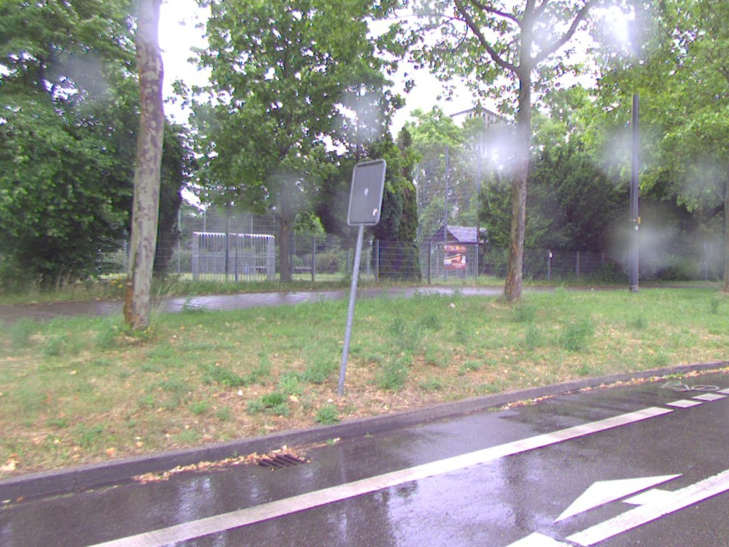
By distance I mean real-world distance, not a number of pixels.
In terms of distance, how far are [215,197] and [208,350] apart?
12982mm

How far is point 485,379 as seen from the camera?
27.3 feet

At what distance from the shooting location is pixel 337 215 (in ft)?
66.3

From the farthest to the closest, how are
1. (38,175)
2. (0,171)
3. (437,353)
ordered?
(0,171) > (38,175) > (437,353)

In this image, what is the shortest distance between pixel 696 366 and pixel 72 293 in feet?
41.2

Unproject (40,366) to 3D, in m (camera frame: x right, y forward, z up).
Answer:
(-3.34, 7.11, -0.93)

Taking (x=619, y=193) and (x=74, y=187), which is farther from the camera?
(x=619, y=193)

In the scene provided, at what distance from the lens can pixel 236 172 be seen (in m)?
21.8

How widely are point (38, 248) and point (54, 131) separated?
2759mm

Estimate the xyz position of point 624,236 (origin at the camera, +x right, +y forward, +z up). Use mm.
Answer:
(12595, 30977, 1749)

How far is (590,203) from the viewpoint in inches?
1147

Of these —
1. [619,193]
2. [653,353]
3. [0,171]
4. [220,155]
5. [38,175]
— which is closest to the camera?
[653,353]

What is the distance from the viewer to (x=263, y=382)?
717 centimetres

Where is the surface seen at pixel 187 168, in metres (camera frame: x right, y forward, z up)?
(-4.94, 18.92, 2.84)

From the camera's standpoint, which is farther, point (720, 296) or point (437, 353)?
point (720, 296)

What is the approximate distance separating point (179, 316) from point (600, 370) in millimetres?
6453

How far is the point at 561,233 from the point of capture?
92.4 ft

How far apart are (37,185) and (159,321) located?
6.31 meters

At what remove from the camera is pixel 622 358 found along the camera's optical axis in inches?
386

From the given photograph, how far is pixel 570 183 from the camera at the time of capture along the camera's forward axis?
92.9 feet

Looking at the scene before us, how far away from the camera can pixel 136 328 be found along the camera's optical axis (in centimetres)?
845

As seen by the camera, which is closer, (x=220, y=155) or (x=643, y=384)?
(x=643, y=384)

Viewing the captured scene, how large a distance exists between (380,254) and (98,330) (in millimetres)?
15664
